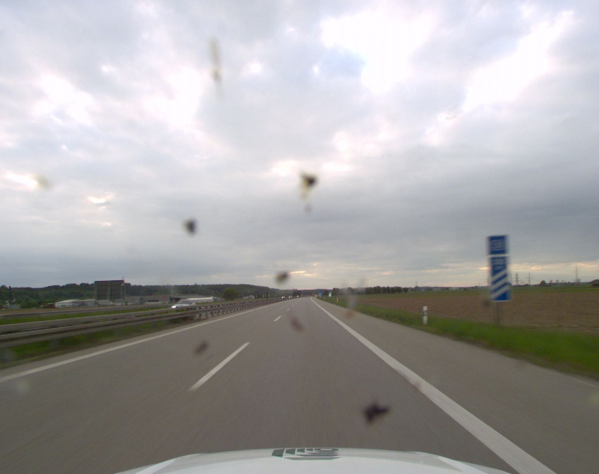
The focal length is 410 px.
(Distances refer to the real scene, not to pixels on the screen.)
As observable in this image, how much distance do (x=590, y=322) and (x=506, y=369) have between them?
1407 inches

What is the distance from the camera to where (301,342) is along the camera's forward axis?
1299 centimetres

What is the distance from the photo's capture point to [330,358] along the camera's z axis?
9449 millimetres

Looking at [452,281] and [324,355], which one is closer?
[324,355]

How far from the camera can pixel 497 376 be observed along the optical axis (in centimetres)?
715

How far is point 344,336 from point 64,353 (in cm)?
889

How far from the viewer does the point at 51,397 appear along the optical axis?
19.9 ft

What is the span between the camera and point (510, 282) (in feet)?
44.0

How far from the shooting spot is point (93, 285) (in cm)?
5289

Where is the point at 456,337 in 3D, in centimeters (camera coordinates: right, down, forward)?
(530, 336, 1340)

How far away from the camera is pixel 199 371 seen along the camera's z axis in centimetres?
808

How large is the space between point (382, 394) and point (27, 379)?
6534 millimetres

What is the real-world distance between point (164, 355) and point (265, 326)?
10.3m

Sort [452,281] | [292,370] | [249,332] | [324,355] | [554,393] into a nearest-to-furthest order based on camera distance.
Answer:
1. [554,393]
2. [292,370]
3. [324,355]
4. [452,281]
5. [249,332]

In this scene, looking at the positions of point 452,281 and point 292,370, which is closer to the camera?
point 292,370

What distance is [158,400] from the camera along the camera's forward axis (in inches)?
225

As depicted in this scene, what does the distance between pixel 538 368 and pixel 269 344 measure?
7.47 meters

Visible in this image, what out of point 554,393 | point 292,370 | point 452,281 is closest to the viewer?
point 554,393

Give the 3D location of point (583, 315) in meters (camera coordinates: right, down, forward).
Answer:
(30.21, 8.37, 42.70)

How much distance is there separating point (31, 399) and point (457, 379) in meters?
6.96

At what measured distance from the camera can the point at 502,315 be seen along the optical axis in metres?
48.9

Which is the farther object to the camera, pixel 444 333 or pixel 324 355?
pixel 444 333

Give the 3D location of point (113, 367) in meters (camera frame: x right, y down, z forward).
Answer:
(-4.11, 2.84, 8.68)
